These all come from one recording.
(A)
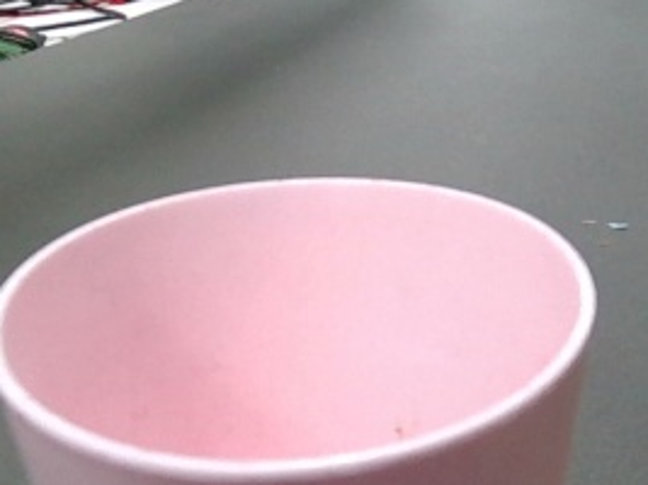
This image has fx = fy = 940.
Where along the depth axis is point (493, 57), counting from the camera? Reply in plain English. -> The depth is 666 millimeters.
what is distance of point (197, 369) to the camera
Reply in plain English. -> Estimated at 140 millimeters.
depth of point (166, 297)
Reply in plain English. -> Close to 135 millimeters.
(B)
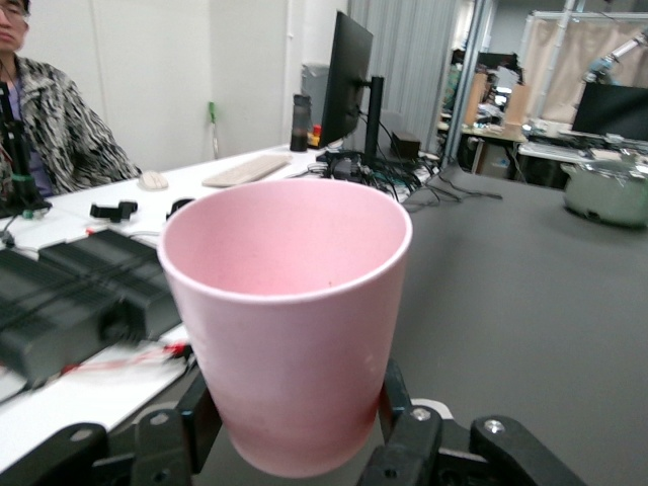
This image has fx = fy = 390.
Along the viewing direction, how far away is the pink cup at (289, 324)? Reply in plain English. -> Somewhere near 86 millimeters.
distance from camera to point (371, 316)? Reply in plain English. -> Depth: 95 millimeters.
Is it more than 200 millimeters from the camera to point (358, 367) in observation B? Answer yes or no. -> No.
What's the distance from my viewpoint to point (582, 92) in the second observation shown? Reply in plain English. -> 2492 millimeters from the camera.
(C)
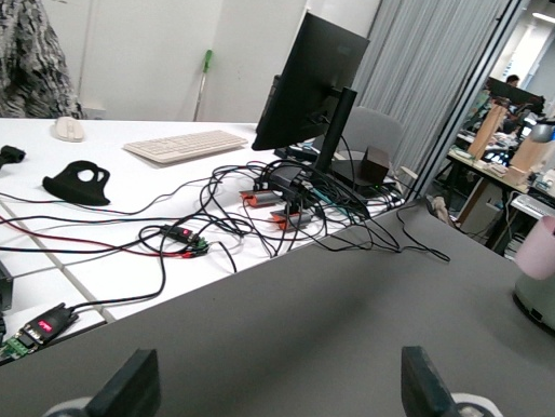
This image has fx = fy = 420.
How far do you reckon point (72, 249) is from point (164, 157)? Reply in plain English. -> Somewhere around 452 millimeters.
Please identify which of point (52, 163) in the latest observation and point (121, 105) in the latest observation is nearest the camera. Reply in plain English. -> Point (52, 163) in the latest observation is nearer the lens.
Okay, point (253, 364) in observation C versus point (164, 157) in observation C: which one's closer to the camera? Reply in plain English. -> Point (253, 364) in observation C is closest.
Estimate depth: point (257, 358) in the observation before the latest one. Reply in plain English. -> Close to 94 millimeters.
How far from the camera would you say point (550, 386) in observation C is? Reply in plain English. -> About 774 millimeters from the camera.
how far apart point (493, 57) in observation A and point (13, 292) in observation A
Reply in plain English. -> Looks like 593 millimeters.
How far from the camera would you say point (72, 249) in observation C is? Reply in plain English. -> Estimated at 697 millimeters.
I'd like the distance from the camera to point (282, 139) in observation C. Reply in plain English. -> Its depth is about 1053 millimeters.
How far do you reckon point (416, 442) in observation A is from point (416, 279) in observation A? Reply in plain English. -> About 65 millimeters, straight-line.
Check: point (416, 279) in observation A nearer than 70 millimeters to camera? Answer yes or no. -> No.
